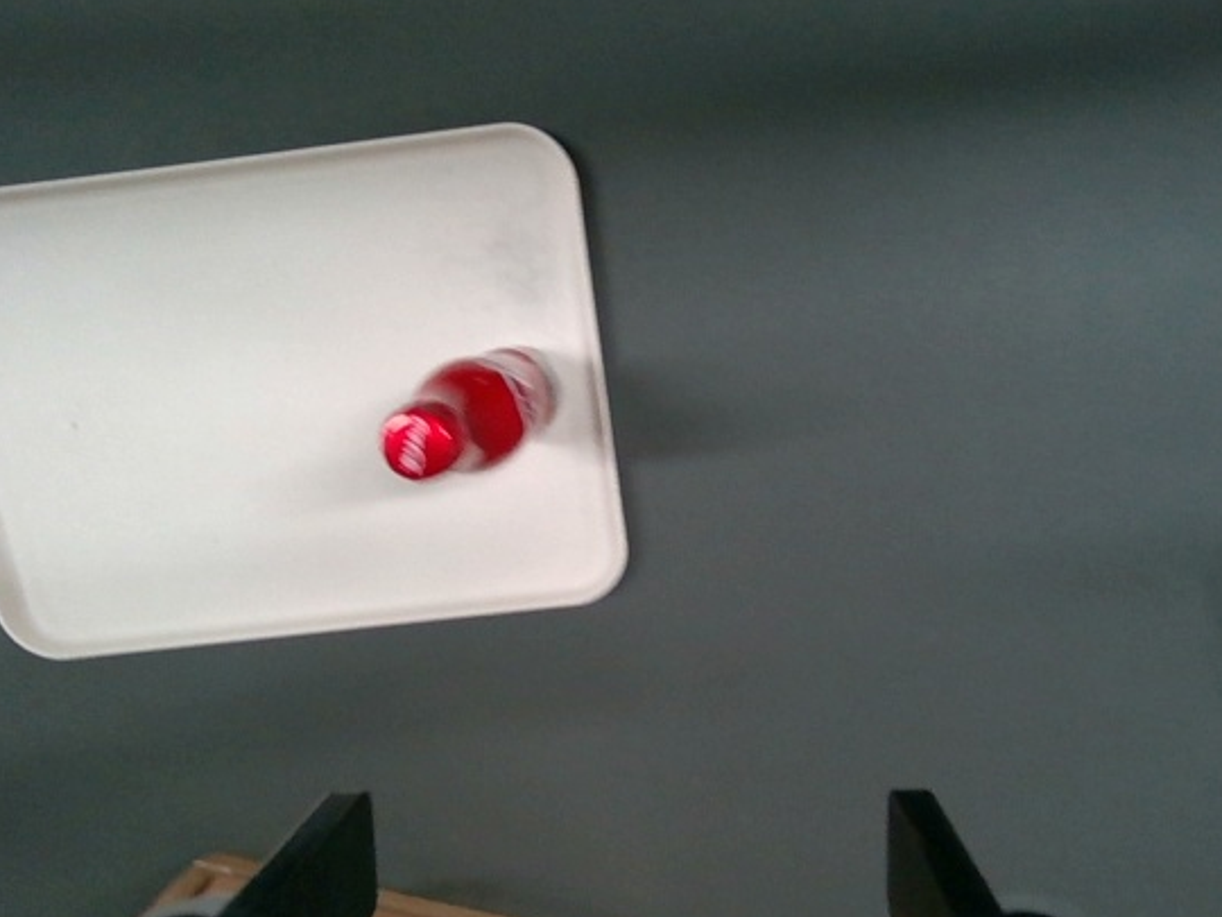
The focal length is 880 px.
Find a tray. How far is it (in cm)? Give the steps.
Position in the image: (179, 347)
Edges: (241, 160), (301, 631)
Span in the image = √((301 - 241)² + (631 - 160)²) = 475 px
True span ≈ 26.8 cm
Depth = focal length · true span / span in the image = 880 · 26.8 / 475 = 49.7 cm
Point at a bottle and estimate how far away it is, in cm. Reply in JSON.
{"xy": [471, 415], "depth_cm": 34.5}
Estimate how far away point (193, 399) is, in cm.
49.1
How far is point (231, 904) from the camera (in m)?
0.106
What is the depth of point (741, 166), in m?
0.466
